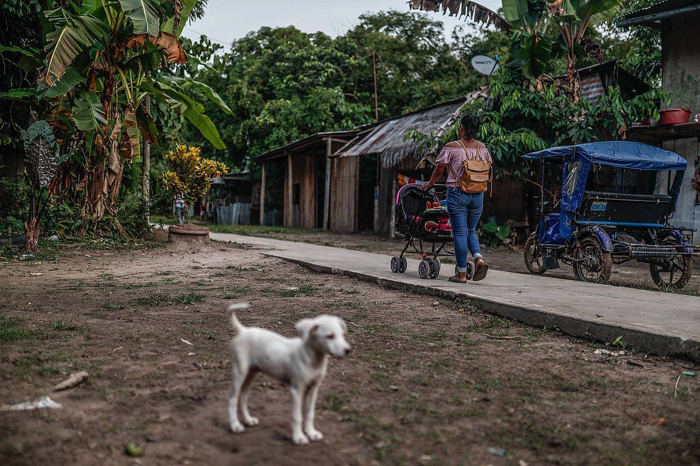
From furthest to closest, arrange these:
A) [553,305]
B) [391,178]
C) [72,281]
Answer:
[391,178], [72,281], [553,305]

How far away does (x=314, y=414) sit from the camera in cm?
265

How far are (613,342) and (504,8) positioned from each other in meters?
10.3

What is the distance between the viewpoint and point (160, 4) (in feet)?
33.8

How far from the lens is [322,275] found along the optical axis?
7926 millimetres

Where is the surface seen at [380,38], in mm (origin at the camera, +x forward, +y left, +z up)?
(26859, -1419, 9219)

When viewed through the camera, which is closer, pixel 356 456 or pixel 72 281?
pixel 356 456

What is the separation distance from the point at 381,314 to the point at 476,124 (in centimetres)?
271

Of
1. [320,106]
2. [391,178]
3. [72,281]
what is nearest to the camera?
[72,281]

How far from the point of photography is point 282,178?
27.1 metres

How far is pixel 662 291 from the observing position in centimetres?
667

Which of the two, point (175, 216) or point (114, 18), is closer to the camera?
point (114, 18)

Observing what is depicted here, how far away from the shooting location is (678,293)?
6480 millimetres

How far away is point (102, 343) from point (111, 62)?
7871 millimetres

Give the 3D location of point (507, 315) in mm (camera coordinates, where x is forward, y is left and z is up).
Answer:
(5070, -1407, -736)

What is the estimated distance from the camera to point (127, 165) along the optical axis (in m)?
13.5

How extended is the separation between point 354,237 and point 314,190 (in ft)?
20.7

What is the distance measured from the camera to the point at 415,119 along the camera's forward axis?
668 inches

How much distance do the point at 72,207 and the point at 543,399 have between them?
1014 cm

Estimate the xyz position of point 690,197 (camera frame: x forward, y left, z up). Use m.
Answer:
(11.88, -7.12, 0.75)

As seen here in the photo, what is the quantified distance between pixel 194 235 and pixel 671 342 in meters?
8.73

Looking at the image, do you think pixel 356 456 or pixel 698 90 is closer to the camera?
pixel 356 456

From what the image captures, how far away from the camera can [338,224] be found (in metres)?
21.1
